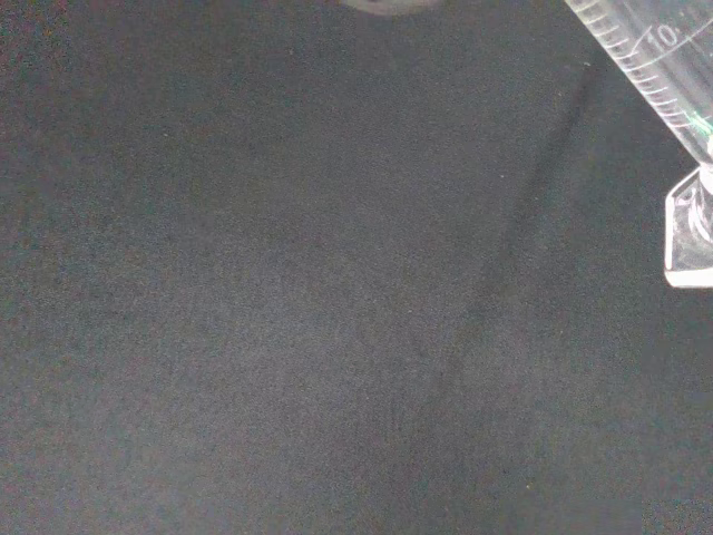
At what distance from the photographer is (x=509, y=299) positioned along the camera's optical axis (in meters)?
0.306

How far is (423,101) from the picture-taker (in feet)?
0.921

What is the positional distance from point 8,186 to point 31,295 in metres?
0.043

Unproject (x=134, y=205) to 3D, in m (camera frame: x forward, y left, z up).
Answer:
(0.270, 0.089, 0.025)

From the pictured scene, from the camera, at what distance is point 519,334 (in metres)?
0.310

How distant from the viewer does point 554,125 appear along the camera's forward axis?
0.292 m

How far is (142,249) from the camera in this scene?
274 millimetres

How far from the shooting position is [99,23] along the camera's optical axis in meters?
0.254

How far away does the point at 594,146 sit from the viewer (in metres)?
0.297

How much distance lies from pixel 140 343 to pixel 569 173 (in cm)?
19.6

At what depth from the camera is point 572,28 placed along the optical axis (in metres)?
0.285

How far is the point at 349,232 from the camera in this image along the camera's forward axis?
287mm

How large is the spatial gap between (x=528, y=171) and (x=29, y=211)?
0.666 ft

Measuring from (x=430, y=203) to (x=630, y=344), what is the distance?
11.9 cm

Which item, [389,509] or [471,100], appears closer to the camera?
[471,100]

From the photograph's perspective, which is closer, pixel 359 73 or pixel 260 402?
pixel 359 73

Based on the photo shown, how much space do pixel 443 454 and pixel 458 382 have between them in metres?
0.035

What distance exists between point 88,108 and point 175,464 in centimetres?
15.1

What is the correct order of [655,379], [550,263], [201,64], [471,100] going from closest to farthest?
[201,64], [471,100], [550,263], [655,379]

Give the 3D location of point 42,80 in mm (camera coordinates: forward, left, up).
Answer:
(255, 118, 70)

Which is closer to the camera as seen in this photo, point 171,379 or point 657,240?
point 171,379

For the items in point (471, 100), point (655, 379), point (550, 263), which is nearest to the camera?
point (471, 100)

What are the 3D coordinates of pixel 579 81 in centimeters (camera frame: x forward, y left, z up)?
(29.0, -9.3, 7.9)
